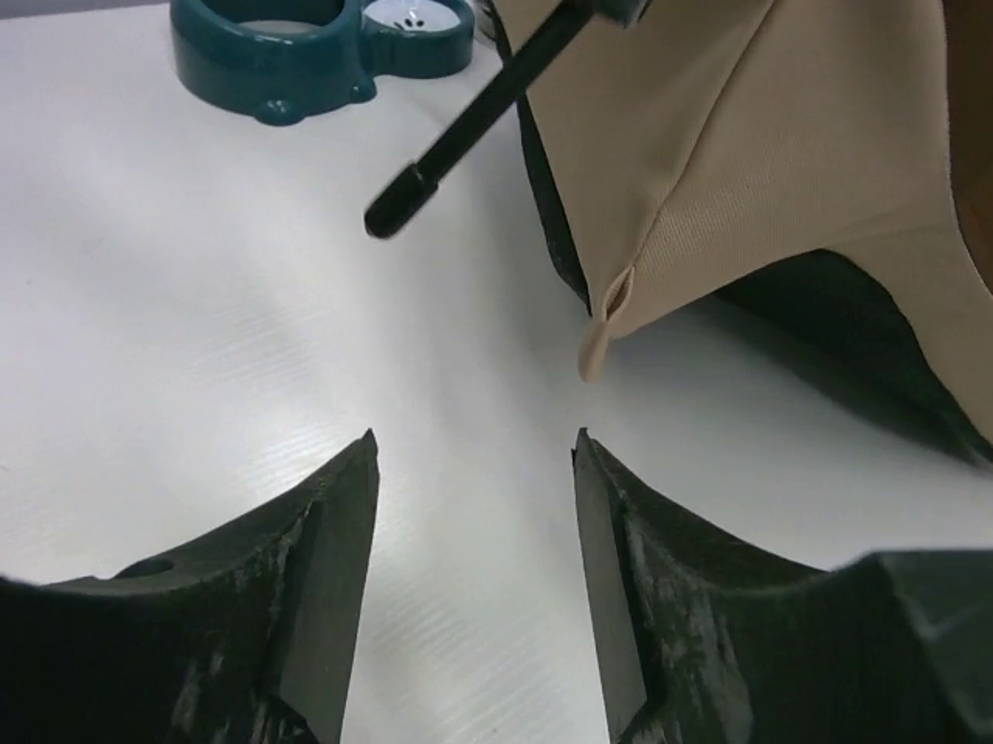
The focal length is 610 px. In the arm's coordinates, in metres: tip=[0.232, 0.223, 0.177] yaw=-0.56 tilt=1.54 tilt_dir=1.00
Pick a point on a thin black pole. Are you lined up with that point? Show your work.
Thin black pole: at (560, 24)
Where the gripper would land, going straight down: (428, 637)
Gap right in the picture ≈ 0.003 m
Gap up in the picture ≈ 0.040 m
Picture right, in the arm's axes = (cos(yaw), sin(yaw)) = (cos(-0.56), sin(-0.56)) = (0.847, -0.531)
Picture up, in the arm's axes = (-sin(yaw), cos(yaw)) = (0.531, 0.847)
Move = gap right · picture right + gap up · picture up = 0.003 · (0.847, -0.531) + 0.040 · (0.531, 0.847) = (0.024, 0.032) m
Target = tip + move = (0.232, 0.223) + (0.024, 0.032) = (0.256, 0.255) m
Length of the move = √(0.024² + 0.032²) = 0.040 m
Lined up (within 0.02 m)? 0.040 ≥ 0.02, so no
